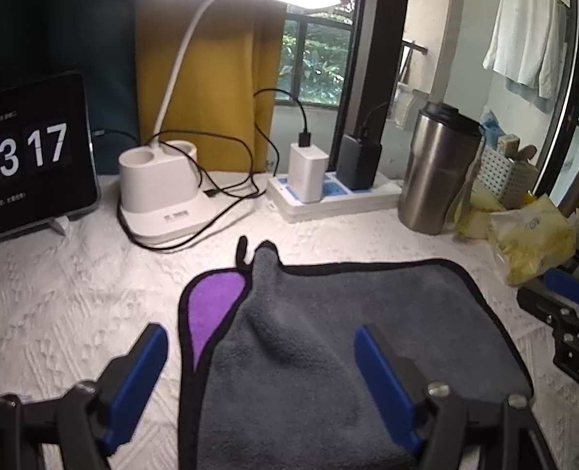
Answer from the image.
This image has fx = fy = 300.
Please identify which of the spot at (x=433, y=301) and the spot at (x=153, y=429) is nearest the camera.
The spot at (x=153, y=429) is nearer.
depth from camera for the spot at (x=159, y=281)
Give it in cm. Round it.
The spot at (x=159, y=281) sits about 24cm away.
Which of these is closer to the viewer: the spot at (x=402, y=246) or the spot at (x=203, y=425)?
Going with the spot at (x=203, y=425).
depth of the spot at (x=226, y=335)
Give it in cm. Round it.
It's 21cm away.
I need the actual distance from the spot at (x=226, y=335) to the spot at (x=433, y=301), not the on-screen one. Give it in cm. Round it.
I'd say 19cm.
